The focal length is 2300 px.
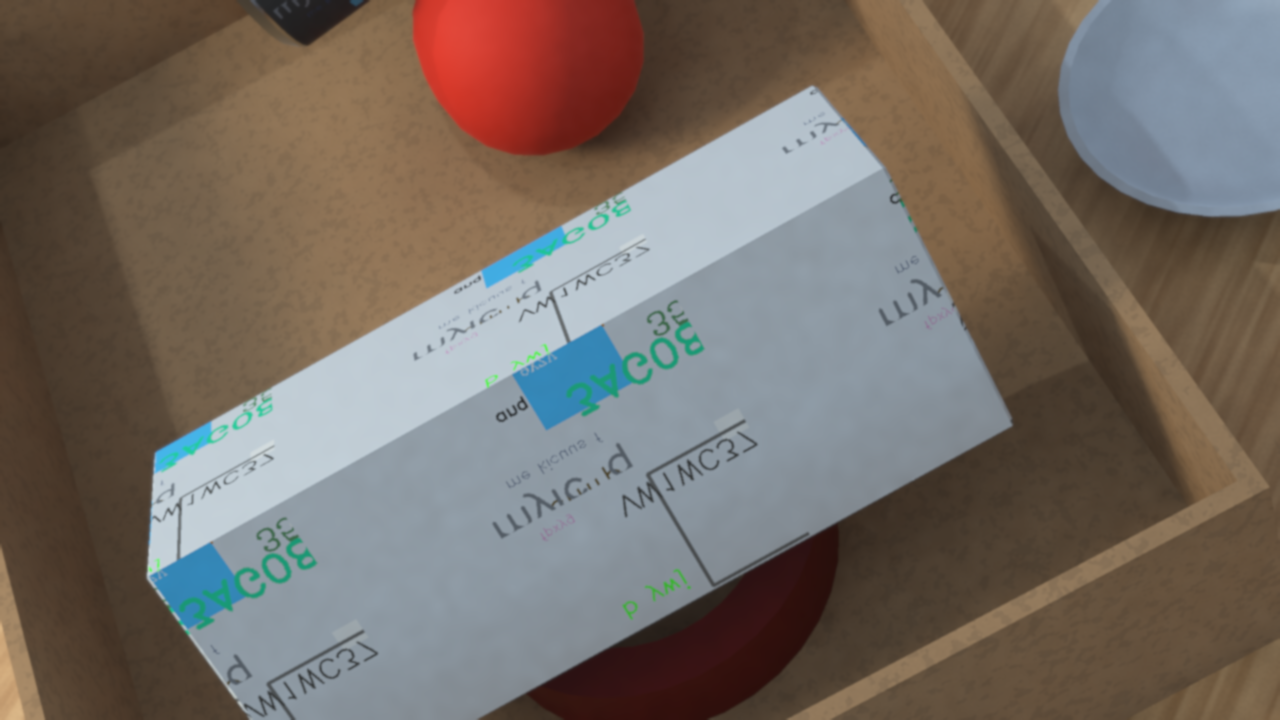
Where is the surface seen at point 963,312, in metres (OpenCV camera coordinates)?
(0.093, -0.014, 0.665)

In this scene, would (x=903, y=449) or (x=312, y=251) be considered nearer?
(x=903, y=449)

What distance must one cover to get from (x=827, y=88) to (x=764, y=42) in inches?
1.24

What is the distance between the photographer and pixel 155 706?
2.223 ft

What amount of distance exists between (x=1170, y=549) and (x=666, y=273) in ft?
0.438

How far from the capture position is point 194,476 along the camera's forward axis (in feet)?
1.916

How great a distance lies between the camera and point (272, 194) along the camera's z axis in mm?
776

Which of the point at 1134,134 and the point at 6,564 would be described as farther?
the point at 1134,134

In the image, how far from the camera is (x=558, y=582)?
56.6 centimetres

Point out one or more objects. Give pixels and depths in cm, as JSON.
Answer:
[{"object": "box", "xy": [574, 437], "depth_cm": 55.1}]

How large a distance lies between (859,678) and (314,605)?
5.91 inches

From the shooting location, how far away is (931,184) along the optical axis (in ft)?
2.275

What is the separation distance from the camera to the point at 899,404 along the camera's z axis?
56.2 centimetres

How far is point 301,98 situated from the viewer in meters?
0.797

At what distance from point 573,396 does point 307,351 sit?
207 millimetres

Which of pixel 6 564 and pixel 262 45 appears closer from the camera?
pixel 6 564

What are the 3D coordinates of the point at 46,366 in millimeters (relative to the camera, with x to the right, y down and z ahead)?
(-197, 2, 765)

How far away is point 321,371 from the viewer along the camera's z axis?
0.601m
